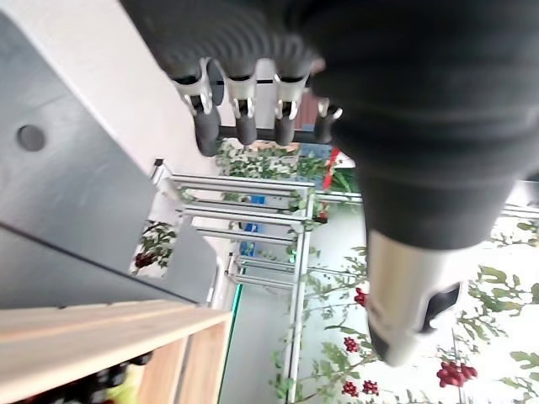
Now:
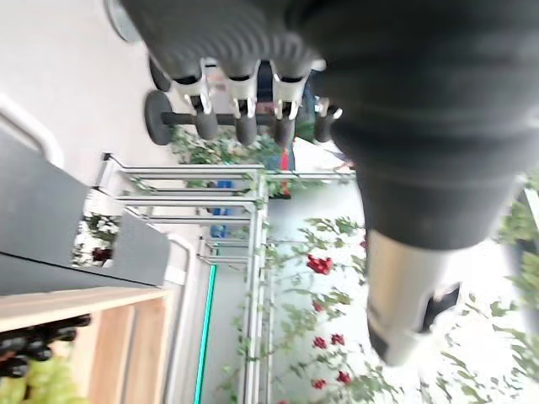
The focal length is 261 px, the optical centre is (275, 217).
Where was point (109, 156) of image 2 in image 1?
[161, 161]
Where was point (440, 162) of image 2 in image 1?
on the gripper
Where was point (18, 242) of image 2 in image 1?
[83, 242]
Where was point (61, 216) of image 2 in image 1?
[129, 217]
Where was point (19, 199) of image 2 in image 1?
[92, 191]
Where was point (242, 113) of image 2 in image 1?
on the gripper
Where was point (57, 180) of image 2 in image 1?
[131, 176]
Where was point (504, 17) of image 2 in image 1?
on the gripper
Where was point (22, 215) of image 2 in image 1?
[92, 211]
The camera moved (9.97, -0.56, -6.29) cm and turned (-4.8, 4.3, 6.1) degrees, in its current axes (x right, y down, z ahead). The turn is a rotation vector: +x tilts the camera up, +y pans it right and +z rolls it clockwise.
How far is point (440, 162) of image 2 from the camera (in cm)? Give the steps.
Match in image 1: it moves with the camera, so can't triangulate
Estimated depth ≈ 5.4 cm
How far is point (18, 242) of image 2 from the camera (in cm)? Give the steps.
Match in image 1: (83, 242)
Lens distortion: small
Without the rotation = (83, 242) rotated by (4.8, -4.3, -6.1) degrees = (56, 243)
Shift in x = 56 - 18 = 38 px
Pixels from centre = 56 - 275 = -219 px
Depth = (focal length · move right - pixels from centre · move ahead) / shift = (261 · 9.97 - (-219) · (-6.29)) / 38 = (2602.17 - 1377.51) / 38 = 1224.66 / 38 = 32.2 cm
